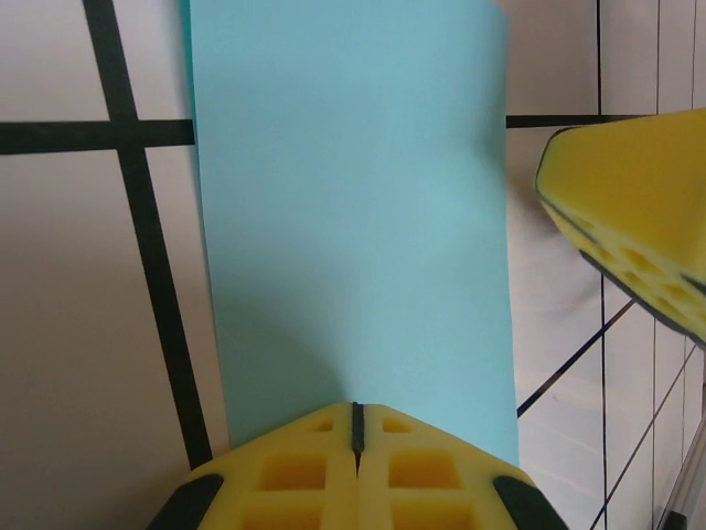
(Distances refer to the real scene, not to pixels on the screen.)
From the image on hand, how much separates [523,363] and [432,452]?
0.10 metres

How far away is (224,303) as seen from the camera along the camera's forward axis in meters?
0.08

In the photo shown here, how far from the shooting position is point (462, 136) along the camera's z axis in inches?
4.79

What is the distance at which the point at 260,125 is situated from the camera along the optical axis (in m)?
0.08

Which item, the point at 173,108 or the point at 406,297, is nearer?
the point at 173,108

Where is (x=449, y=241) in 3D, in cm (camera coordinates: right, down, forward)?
(2.7, -0.7, 12.0)

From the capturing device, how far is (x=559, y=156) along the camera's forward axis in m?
0.10

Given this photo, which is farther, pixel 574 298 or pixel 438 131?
pixel 574 298

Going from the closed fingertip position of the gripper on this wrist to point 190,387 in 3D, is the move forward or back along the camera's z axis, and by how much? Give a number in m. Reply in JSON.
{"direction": "back", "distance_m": 0.021}

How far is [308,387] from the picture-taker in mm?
90

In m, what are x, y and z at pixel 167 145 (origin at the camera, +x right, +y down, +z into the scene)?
(-0.029, -0.019, 0.068)

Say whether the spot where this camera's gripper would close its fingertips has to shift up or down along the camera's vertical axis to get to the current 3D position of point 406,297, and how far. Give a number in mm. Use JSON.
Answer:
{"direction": "up", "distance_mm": 27}

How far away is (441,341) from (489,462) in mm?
54

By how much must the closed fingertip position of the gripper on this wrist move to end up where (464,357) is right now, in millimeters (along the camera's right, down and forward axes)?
(33, -8, 36)

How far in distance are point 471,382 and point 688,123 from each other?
85 mm

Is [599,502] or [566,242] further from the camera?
[599,502]

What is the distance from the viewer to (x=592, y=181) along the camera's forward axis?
0.10 meters

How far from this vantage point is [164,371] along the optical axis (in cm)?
7.0

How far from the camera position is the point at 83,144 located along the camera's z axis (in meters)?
0.06

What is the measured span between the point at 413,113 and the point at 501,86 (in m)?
0.05

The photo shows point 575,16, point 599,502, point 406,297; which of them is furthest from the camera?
point 599,502

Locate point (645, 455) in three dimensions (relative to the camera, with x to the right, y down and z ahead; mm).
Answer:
(200, 127, 293)

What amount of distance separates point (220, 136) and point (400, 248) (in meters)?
0.05

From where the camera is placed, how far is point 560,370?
182 millimetres

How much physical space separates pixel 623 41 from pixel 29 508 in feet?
0.90

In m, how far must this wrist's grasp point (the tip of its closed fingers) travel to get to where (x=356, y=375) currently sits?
0.01

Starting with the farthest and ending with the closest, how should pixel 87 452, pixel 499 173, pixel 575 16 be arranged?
pixel 575 16, pixel 499 173, pixel 87 452
